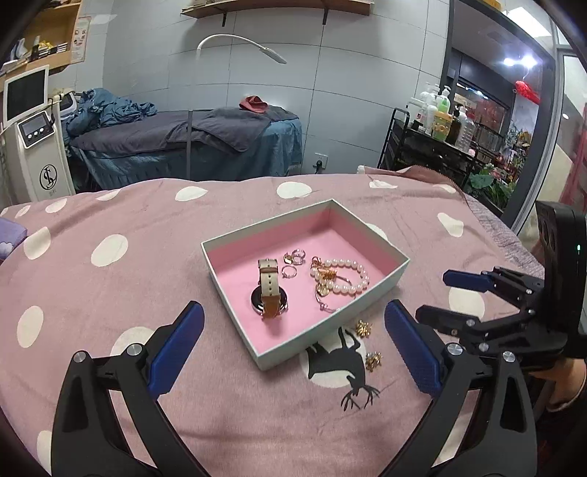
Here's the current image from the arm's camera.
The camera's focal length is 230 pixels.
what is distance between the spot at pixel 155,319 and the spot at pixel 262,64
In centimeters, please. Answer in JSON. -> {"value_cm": 149.9}
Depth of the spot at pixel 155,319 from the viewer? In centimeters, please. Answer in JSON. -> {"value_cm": 19.9}
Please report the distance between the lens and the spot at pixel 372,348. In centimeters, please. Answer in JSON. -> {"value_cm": 20.5}
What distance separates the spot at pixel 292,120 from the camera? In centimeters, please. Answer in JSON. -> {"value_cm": 103.3}
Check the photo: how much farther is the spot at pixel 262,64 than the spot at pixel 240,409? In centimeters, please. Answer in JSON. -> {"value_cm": 96.9}
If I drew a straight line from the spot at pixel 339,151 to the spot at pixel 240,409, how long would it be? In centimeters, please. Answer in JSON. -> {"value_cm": 141.9}
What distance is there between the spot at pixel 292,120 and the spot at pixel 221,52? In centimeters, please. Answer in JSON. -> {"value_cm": 83.4}
